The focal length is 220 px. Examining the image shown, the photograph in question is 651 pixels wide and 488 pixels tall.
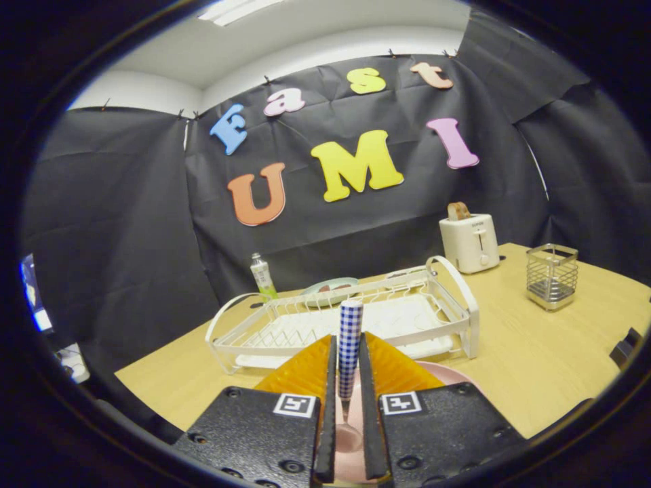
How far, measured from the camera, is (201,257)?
1074 millimetres

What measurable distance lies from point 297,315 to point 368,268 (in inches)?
17.96

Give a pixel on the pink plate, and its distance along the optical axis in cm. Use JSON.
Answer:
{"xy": [449, 374], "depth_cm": 17.4}

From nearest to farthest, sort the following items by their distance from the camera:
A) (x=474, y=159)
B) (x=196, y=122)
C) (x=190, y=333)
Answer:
(x=190, y=333) < (x=474, y=159) < (x=196, y=122)

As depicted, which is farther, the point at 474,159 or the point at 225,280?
the point at 225,280

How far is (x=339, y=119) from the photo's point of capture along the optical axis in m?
0.849

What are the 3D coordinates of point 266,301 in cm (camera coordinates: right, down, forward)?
(-21.0, 22.6, 71.8)

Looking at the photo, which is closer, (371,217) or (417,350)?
(417,350)

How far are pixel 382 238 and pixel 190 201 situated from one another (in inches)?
40.74

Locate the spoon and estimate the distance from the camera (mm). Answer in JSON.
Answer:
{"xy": [350, 346], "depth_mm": 114}

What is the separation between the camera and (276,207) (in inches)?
37.33

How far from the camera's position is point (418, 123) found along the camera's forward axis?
0.765 meters

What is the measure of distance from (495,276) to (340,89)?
44.68 inches

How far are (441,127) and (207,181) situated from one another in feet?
3.911

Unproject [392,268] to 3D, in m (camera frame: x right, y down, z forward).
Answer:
(0.272, 0.112, 0.851)

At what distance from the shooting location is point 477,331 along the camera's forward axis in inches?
7.73

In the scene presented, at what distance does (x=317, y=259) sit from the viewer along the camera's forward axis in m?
0.930

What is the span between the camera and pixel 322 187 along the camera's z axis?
35.38 inches

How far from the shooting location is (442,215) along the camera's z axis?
78.0 centimetres
